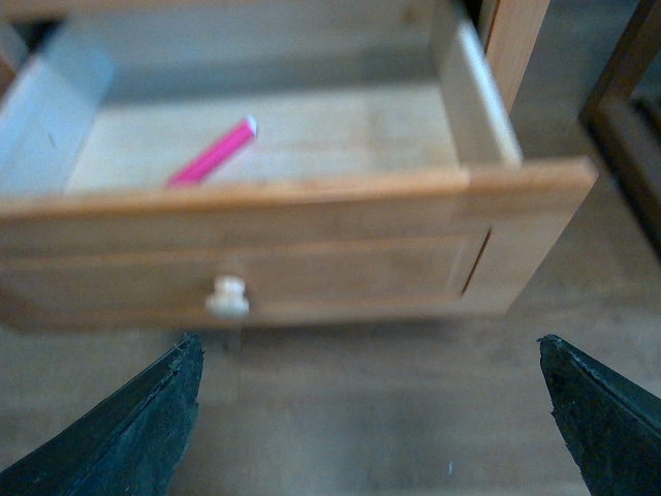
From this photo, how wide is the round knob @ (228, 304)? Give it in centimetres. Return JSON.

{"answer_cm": 2.3}

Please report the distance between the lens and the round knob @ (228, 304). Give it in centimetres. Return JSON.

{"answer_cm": 23.9}

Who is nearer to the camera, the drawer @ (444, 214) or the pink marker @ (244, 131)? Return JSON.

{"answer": "drawer"}

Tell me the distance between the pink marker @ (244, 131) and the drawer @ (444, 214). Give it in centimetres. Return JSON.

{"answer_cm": 23.6}

